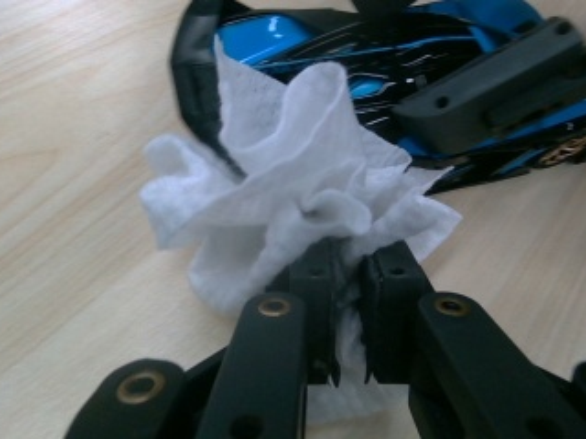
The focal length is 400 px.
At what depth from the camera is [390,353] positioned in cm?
7.1

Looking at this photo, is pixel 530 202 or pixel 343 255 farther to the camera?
pixel 530 202

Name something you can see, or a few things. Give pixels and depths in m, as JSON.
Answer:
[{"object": "crumpled white wipe", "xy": [299, 200], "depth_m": 0.080}]

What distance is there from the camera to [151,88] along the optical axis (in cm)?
14.1

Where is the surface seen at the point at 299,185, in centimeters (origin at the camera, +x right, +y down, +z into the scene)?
(0.1, -0.7, 8.0)

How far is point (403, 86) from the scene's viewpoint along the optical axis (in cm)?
11.0

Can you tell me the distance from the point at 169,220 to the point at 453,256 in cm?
8.8

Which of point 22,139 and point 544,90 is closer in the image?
point 544,90

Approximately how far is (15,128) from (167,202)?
0.269 ft

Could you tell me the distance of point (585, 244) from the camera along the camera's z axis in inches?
5.16

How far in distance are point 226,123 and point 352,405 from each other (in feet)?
0.23

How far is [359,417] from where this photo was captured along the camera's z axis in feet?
0.30

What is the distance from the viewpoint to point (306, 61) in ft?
0.37

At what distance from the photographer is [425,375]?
6.5 centimetres

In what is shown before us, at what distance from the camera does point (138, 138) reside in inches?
5.18

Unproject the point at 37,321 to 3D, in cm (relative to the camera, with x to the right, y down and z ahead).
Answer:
(-6.7, 2.7, 10.5)

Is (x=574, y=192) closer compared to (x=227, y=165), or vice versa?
(x=227, y=165)

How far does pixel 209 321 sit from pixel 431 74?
9.3 centimetres
